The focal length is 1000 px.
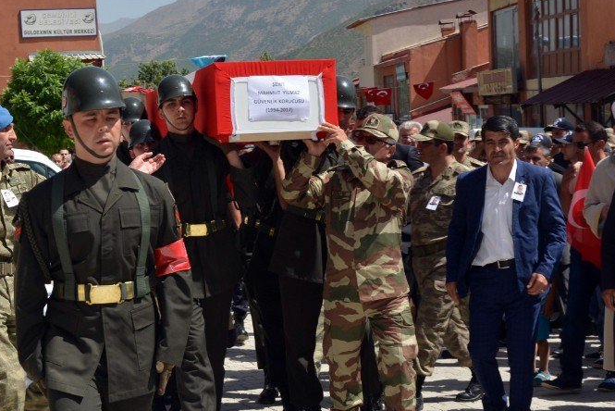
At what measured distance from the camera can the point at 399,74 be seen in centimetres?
5611

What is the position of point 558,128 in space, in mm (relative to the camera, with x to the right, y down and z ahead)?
(2788, -858, 11400)

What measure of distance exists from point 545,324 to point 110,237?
5576mm

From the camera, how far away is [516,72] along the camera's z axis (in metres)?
38.8

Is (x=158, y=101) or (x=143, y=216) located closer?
(x=143, y=216)

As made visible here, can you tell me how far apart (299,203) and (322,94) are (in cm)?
73

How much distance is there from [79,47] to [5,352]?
166ft

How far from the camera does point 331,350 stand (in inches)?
250

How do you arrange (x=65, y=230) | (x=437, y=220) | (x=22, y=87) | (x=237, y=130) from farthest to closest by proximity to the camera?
(x=22, y=87) > (x=437, y=220) > (x=237, y=130) > (x=65, y=230)

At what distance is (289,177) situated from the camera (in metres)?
6.26

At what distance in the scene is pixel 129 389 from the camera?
4.06 metres

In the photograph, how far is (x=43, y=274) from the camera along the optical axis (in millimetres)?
4073

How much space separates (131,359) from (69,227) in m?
0.60

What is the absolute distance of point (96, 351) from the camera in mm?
4020

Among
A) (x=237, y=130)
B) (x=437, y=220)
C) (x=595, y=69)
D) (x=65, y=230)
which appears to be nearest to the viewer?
(x=65, y=230)

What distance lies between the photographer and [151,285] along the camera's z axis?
4.23m

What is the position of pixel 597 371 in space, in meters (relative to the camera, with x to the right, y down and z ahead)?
(2.55, 1.46, 8.95)

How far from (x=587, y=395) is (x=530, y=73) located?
31.4m

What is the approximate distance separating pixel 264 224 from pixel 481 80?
35.5m

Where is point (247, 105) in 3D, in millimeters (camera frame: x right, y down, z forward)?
(-349, -582, 5827)

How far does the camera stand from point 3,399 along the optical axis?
17.6 feet

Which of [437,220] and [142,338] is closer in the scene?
[142,338]

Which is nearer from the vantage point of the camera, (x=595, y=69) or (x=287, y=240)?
(x=287, y=240)
